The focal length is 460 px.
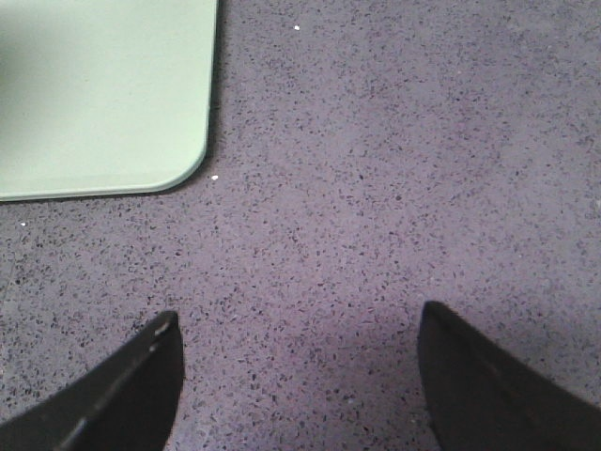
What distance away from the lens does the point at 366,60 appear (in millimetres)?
339

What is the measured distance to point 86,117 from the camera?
0.33m

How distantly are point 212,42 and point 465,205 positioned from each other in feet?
0.70

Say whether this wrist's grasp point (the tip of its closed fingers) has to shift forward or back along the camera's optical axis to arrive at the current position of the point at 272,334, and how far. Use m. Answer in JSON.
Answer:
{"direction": "forward", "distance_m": 0.135}

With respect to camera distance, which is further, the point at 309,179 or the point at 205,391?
the point at 309,179

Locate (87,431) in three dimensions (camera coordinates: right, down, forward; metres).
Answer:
(-0.030, 0.031, 0.066)

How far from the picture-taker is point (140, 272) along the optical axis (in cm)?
27.5

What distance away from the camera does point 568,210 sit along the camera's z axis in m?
0.27

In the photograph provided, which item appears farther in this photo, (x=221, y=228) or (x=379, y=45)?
(x=379, y=45)

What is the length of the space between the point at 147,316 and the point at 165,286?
0.02m

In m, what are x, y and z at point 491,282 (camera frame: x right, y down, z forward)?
(0.106, 0.037, 0.255)

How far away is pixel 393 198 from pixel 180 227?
133 millimetres

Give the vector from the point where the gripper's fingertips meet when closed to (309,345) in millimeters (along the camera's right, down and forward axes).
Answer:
(3, 38, 131)

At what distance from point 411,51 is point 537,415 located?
0.31 metres

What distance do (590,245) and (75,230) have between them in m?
0.30

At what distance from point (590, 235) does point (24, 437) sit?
28.4cm

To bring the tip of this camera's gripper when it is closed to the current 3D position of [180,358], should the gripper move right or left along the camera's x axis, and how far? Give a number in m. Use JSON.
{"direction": "left", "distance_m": 0.030}

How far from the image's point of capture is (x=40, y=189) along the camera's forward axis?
11.91 inches

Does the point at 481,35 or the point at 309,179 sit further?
the point at 481,35

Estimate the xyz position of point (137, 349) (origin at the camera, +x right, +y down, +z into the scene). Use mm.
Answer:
(-32, 27, 92)

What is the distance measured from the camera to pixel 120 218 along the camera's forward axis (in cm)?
29.3

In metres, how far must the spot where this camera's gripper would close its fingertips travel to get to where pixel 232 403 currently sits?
0.14

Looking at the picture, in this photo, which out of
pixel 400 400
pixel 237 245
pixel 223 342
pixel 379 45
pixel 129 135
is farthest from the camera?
pixel 379 45

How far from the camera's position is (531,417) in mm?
67

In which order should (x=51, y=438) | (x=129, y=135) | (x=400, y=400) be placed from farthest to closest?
(x=129, y=135), (x=400, y=400), (x=51, y=438)

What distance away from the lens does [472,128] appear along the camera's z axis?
0.995ft

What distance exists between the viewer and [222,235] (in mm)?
282
